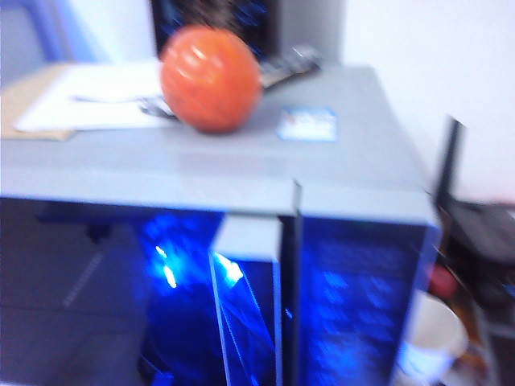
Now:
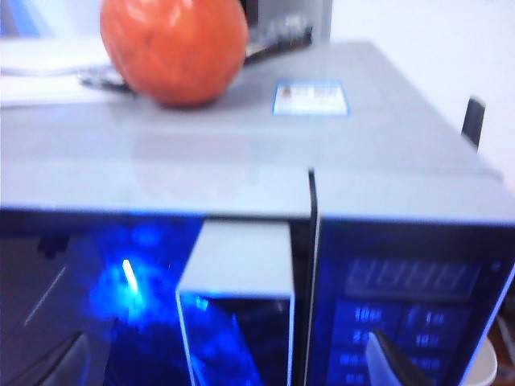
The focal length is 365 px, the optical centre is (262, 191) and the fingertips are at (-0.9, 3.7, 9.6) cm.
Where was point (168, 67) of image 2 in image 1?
[206, 110]
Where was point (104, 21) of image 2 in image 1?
[162, 77]
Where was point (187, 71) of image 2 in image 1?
[219, 113]
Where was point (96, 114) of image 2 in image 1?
[153, 137]
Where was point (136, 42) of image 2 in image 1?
[185, 93]
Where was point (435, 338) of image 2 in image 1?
[383, 300]
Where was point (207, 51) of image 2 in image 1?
[232, 98]
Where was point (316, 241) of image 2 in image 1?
[300, 231]
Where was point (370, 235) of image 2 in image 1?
[335, 228]
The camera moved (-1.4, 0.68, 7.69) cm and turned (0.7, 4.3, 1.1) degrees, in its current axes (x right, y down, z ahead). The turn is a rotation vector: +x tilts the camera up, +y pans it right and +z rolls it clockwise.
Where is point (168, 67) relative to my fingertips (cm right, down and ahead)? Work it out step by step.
Same point in image 1: (206, 110)
Lens distortion: small
With the camera's turn undone = (206, 110) rotated by (-0.7, -4.3, -1.1) degrees = (176, 115)
Parallax in y = 115 - 67 = 48 px
Pixels from centre = 115 - 191 = -76 px
Depth = (focal length * move down - pixels from centre * move ahead) / parallax = (365 * 0.68 - (-76) * 7.69) / 48 = (248.2 - (-584.44)) / 48 = 832.64 / 48 = 17.3 cm
Right of the camera = (x - centre x) * depth / focal length = (168 - 262) * 17.3 / 365 = -4.5 cm
Down from the camera = (y - centre y) * depth / focal length = (67 - 191) * 17.3 / 365 = -5.9 cm
From the fingertips = (right, down, depth) - fingertips = (-4.5, -5.9, 17.3) - (-0.9, 3.7, 9.6) = (-3.6, -9.6, 7.7) cm
Would closing now pinch that exact spot? no
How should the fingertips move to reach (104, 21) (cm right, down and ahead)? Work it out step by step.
Same point in image 1: (162, 77)
Lens distortion: small
With the camera's turn undone = (162, 77) rotated by (-0.7, -4.3, -1.1) degrees = (130, 81)
Parallax in y = 81 - 21 = 60 px
Pixels from centre = 81 - 191 = -110 px
Depth = (focal length * move down - pixels from centre * move ahead) / parallax = (365 * 0.68 - (-110) * 7.69) / 60 = (248.2 - (-845.9)) / 60 = 1094.1 / 60 = 18.2 cm
Right of the camera = (x - centre x) * depth / focal length = (104 - 262) * 18.2 / 365 = -7.9 cm
Down from the camera = (y - centre y) * depth / focal length = (21 - 191) * 18.2 / 365 = -8.5 cm
From the fingertips = (right, down, depth) - fingertips = (-7.9, -8.5, 18.2) - (-0.9, 3.7, 9.6) = (-7.0, -12.2, 8.6) cm
Would closing now pinch that exact spot? no
